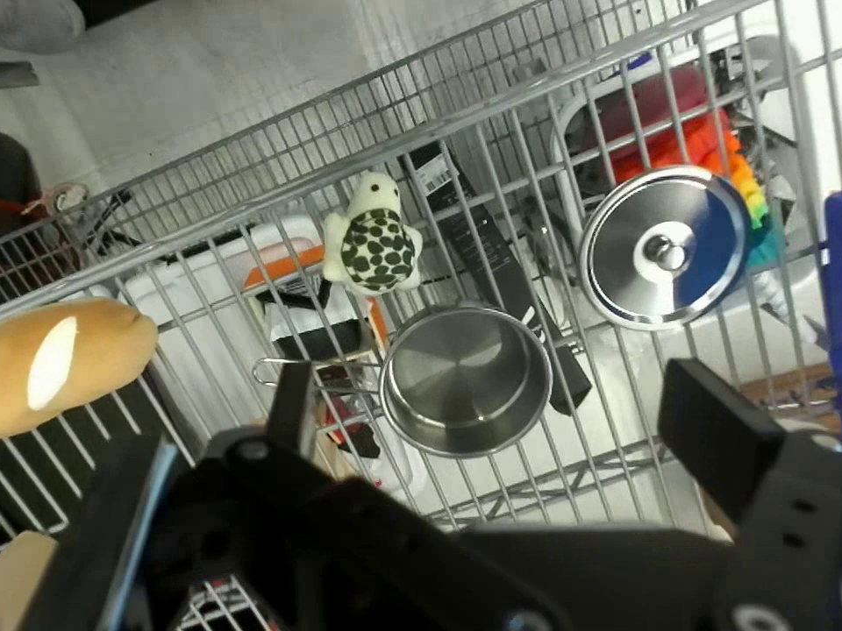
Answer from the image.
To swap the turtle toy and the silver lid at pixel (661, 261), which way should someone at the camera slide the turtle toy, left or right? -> right
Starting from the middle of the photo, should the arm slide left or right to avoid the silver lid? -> left
